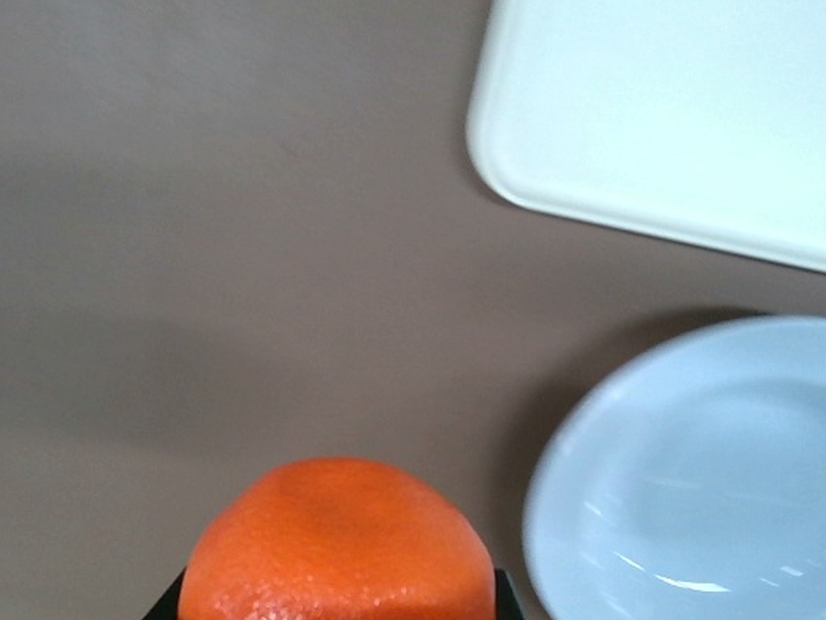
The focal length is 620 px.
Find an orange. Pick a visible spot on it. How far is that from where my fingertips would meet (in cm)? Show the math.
Where the fingertips would meet: pixel (345, 615), depth ≈ 16.4 cm
Orange: pixel (338, 598), depth ≈ 11.9 cm
Ahead = object depth − fingertip depth = 11.9 − 16.4 = -4.5 cm
Right of the fingertips ≈ 0.2 cm
Down from the fingertips ≈ -2.0 cm
Straight-line distance = √(ahead² + right² + down²) = √((-4.5)² + 0.2² + (-2.0)²) = 4.9 cm
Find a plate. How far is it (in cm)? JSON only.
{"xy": [704, 517], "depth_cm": 34.1}
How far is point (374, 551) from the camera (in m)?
0.12
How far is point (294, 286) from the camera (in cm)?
31.8
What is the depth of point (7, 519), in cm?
38.6
